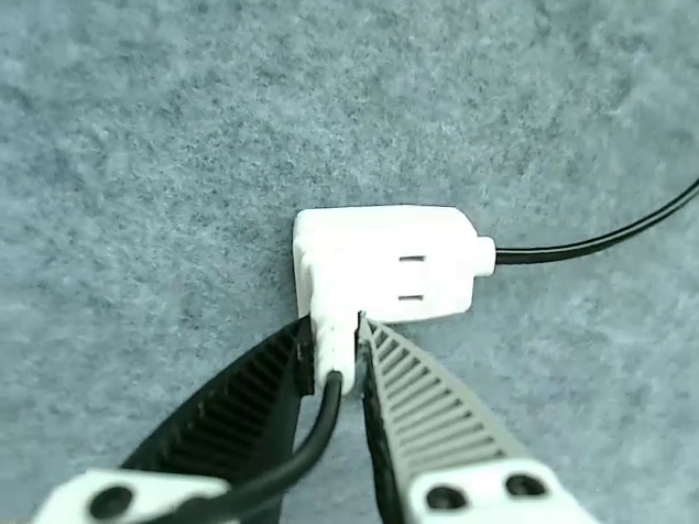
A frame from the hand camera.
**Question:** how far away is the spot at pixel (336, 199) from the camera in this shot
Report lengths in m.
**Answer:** approximately 0.148 meters

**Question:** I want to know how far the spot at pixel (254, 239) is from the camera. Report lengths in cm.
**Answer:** approximately 14.7 centimeters

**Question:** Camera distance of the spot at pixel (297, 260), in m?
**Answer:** approximately 0.137 meters

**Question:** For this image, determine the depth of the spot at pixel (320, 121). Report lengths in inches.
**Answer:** approximately 5.5 inches

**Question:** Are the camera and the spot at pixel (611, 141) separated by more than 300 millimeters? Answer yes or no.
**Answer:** no

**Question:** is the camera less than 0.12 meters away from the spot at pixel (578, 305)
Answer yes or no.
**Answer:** no

